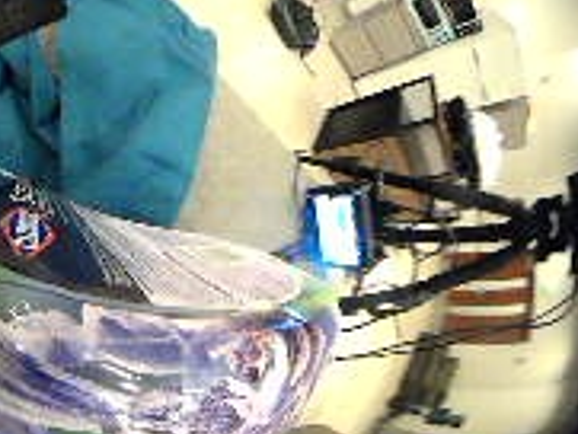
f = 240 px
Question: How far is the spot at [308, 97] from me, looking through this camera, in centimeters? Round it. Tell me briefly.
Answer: About 136 centimeters from the camera.

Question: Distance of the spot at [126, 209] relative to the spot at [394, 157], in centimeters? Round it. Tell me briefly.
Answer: Somewhere around 129 centimeters.

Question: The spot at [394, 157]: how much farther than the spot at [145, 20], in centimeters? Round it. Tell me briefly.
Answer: Estimated 105 centimeters.

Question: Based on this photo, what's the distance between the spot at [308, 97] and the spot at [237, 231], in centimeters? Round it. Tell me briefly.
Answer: Roughly 129 centimeters in a straight line.

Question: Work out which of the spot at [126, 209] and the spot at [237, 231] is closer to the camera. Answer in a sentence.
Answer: The nearer one is the spot at [126, 209].

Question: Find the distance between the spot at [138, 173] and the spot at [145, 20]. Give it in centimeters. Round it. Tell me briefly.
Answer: Approximately 18 centimeters.

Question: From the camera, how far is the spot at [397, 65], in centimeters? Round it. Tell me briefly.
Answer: Roughly 172 centimeters.

